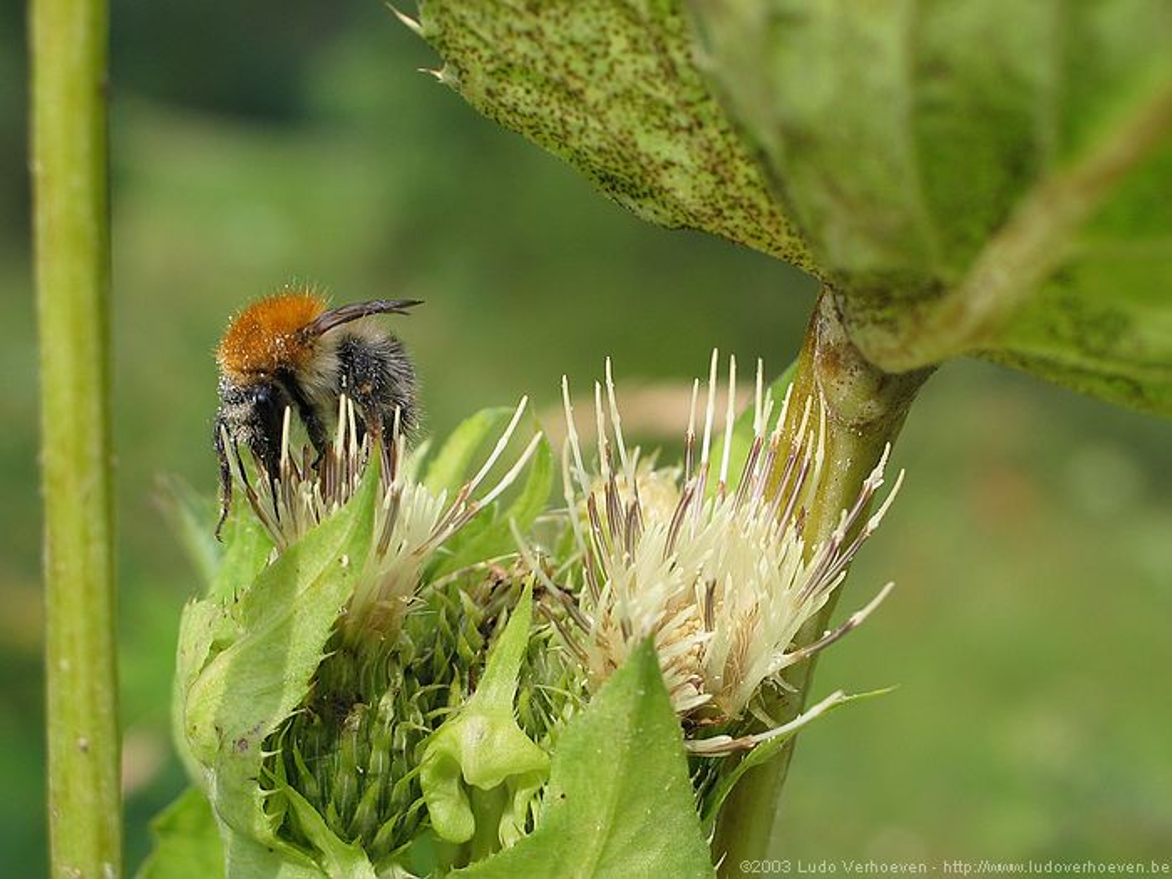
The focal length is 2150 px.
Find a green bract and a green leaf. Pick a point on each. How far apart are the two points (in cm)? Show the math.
Green bract: at (488, 754), depth: about 12.7 cm
Green leaf: at (272, 663), depth: about 12.6 cm
Offset across the image: about 1.4 cm
Depth offset = 12.7 - 12.6 = 0.1 cm
Total distance = sqrt(offset across the image^2 + depth offset^2) = sqrt(1.4^2 + 0.1^2) = 1.4 cm
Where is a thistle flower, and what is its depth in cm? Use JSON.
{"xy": [345, 643], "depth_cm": 13.8}
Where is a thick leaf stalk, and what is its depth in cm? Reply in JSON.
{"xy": [834, 493], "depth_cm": 13.0}
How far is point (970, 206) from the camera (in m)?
0.104
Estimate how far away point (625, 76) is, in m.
0.114
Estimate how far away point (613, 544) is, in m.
0.136
